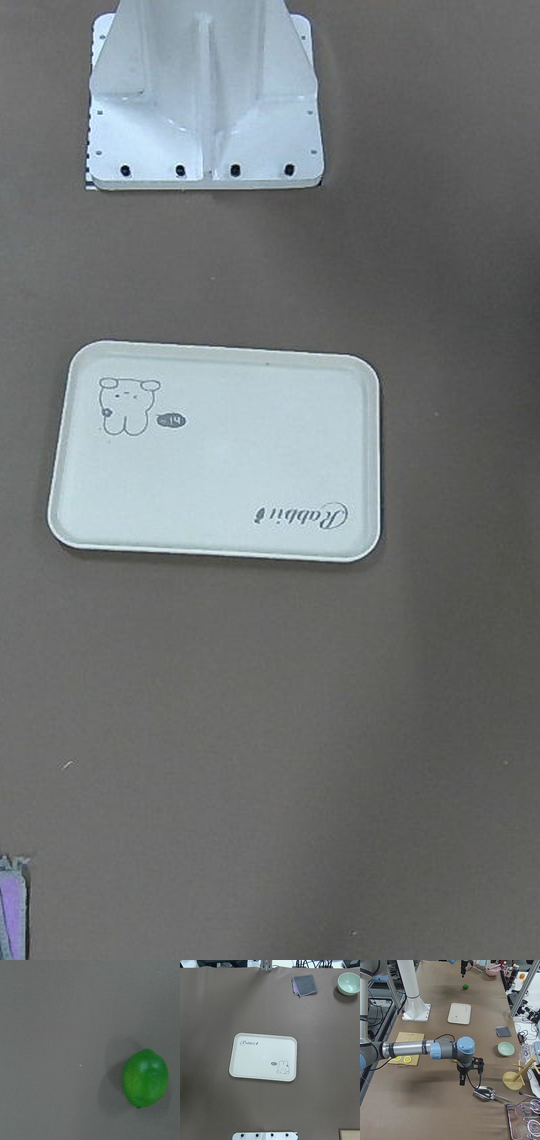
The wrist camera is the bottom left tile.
### Would the green lemon at 145,1078 make it through a 24 millimetres-wide passage?
no

### Estimate the camera's range to the green lemon at 145,1078.
246 millimetres

